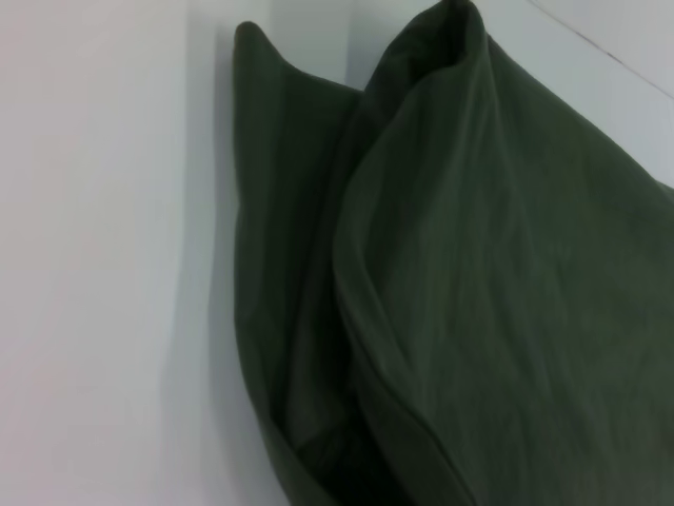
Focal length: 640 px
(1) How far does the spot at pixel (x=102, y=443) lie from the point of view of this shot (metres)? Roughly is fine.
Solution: 0.17 metres
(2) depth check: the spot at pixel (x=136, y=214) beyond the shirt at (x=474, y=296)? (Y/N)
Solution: N
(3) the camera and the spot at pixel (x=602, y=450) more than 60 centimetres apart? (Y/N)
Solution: N
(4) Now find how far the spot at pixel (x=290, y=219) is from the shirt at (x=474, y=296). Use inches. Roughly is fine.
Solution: 3 inches
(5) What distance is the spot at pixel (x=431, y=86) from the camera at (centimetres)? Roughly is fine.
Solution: 23 centimetres
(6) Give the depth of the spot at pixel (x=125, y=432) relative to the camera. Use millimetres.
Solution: 176 millimetres
